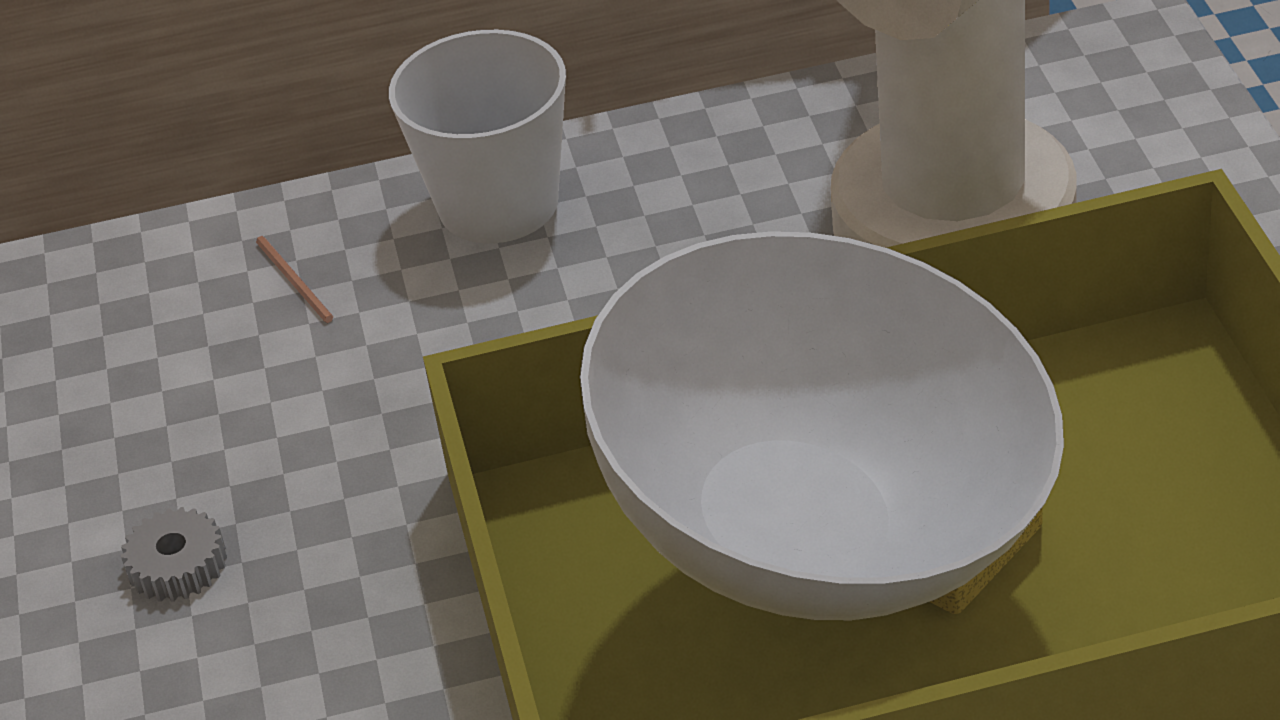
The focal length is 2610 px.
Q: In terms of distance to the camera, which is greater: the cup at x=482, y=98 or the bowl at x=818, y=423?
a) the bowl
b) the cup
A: b) the cup
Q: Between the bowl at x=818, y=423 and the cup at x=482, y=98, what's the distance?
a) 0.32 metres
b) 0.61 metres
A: a) 0.32 metres
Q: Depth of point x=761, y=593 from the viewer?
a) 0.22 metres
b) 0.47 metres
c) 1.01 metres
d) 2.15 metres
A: c) 1.01 metres
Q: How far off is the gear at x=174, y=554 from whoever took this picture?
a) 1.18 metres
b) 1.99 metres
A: a) 1.18 metres
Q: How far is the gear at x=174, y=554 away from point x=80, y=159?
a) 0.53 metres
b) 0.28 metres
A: a) 0.53 metres
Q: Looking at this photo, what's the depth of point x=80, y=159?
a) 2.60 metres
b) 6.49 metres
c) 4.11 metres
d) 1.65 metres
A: d) 1.65 metres
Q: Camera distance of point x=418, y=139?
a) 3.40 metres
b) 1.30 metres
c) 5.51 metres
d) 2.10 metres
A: b) 1.30 metres
